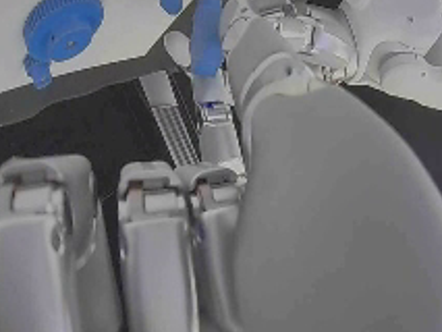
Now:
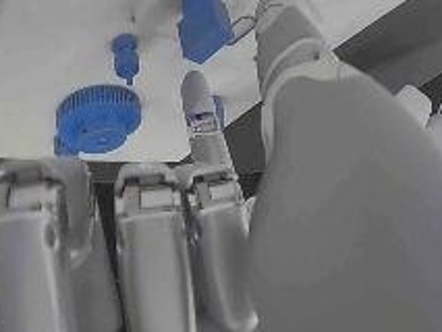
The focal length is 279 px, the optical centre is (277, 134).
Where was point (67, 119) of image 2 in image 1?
[35, 32]
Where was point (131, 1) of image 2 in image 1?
out of view
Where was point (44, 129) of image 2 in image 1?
[15, 52]
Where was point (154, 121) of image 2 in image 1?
[116, 11]
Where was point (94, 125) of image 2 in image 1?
[61, 30]
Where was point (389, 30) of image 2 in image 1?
out of view
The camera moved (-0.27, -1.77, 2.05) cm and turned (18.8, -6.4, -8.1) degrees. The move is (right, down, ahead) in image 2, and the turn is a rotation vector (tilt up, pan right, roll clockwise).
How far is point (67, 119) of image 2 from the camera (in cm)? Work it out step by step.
In image 1: (35, 32)
Lens distortion: too large to triangulate
Estimated depth ≈ 15.1 cm
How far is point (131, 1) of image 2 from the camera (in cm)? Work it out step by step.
In image 1: out of view, so can't triangulate
Estimated depth ≈ 12.1 cm
